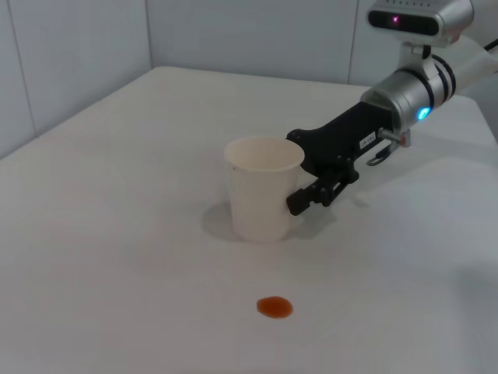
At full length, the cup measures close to ten centimetres.
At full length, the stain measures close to three centimetres.
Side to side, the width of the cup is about six centimetres.
